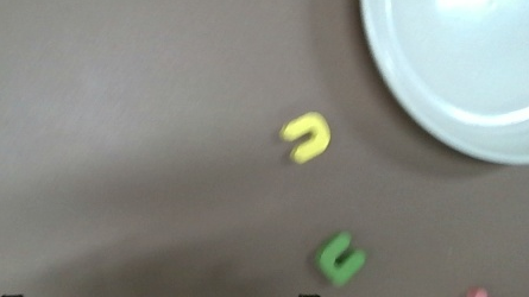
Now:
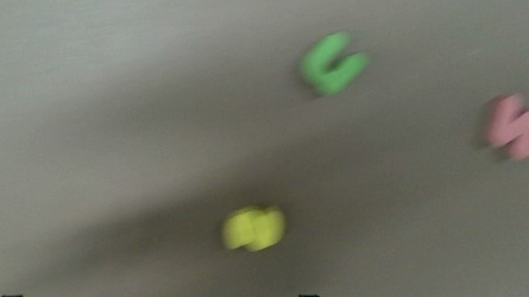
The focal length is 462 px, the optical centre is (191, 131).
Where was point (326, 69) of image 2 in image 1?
[334, 264]
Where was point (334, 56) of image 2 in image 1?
[340, 254]
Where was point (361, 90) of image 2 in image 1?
[361, 283]
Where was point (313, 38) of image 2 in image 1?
[322, 239]
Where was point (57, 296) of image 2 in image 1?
out of view
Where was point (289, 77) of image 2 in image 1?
[303, 271]
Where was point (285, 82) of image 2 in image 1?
[300, 275]
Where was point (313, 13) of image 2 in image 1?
[322, 219]
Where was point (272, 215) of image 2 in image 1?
out of view
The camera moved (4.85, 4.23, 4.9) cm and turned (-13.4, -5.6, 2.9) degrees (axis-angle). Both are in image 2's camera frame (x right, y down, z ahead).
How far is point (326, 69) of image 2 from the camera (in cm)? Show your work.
Match in image 1: (334, 264)
Lens distortion: small
Corrected for the turn = (334, 264) rotated by (13.4, 5.6, -2.9) degrees = (383, 147)
Disparity in y = 147 − 69 = 78 px
Pixels from centre = 147 − 131 = 16 px
Depth = (focal length × move down − pixels from centre × move ahead) / disparity = (462 × 4.23 − 16 × 4.9) / 78 = (1954.26 − 78.4) / 78 = 1875.86 / 78 = 24.0 cm
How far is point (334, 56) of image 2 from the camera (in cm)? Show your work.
Match in image 1: (340, 254)
Lens distortion: small
Corrected for the turn = (340, 254) rotated by (13.4, 5.6, -2.9) degrees = (389, 137)
Disparity in y = 137 − 56 = 81 px
Pixels from centre = 137 − 131 = 6 px
Depth = (focal length × move down − pixels from centre × move ahead) / disparity = (462 × 4.23 − 6 × 4.9) / 81 = (1954.26 − 29.4) / 81 = 1924.86 / 81 = 23.8 cm
